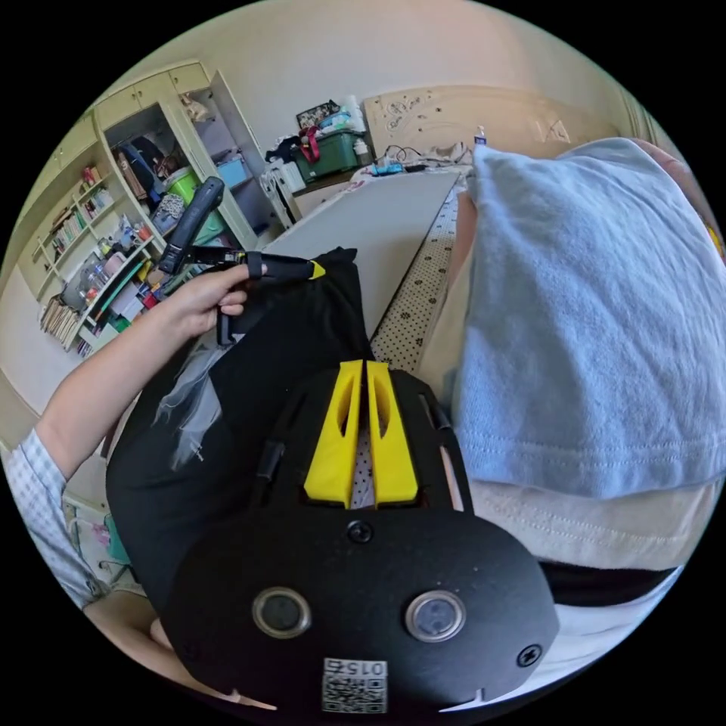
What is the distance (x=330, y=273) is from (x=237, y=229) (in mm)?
3157

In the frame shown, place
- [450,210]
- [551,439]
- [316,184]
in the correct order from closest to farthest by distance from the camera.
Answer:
[551,439], [450,210], [316,184]

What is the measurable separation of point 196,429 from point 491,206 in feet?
1.85

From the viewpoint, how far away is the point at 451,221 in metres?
0.52

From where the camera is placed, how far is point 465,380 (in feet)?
0.48

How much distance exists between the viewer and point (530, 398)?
114mm

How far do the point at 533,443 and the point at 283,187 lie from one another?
119.01 inches

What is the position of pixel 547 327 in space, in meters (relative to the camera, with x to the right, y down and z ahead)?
(0.120, -0.026, 0.108)

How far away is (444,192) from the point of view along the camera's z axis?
721mm

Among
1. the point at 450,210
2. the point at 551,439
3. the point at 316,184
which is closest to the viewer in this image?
the point at 551,439

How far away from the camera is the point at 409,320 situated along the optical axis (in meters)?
0.34

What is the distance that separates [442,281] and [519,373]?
30.8cm

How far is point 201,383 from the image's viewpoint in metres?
0.41

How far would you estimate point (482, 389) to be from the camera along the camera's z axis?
0.449 ft

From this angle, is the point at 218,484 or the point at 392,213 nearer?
the point at 218,484

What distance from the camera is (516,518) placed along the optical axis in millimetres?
106

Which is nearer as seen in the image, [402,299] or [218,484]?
[218,484]

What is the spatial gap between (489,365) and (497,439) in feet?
0.17

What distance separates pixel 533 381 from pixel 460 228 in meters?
0.33

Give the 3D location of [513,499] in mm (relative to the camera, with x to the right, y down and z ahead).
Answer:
(106, 95, 114)

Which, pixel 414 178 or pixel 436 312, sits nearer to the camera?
pixel 436 312

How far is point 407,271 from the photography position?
0.42 m

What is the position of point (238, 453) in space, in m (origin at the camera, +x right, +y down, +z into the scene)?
(-0.192, 0.130, 0.276)
